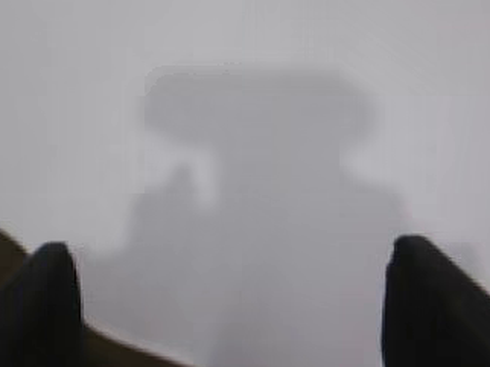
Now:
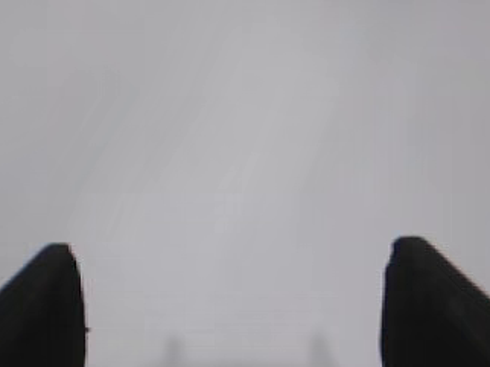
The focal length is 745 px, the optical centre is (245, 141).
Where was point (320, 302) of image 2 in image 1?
[350, 188]
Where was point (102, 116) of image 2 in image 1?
out of view
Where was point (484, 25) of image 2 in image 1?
out of view
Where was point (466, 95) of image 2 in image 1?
out of view
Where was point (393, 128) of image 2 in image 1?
out of view
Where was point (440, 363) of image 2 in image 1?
on the gripper
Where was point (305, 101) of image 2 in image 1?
out of view
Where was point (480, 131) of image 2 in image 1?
out of view
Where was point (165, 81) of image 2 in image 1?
out of view
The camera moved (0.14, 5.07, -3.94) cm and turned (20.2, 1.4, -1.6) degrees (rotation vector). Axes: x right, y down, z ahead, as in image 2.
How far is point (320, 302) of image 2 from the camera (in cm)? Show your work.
In image 1: (350, 188)
Lens distortion: small
Without the rotation = (350, 188) rotated by (-20.2, -1.4, 1.6) degrees = (335, 472)
Parallax in y = 472 - 302 = 170 px
Pixels from centre = 472 - 141 = 331 px
Depth = (focal length × move down - pixels from centre × move ahead) / parallax = (745 × 5.07 - 331 × (-3.94)) / 170 = (3777.15 - (-1304.14)) / 170 = 5081.29 / 170 = 29.9 cm
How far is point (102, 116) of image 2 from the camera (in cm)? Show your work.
In image 1: out of view, so can't triangulate
Depth by eye ≈ 34.8 cm
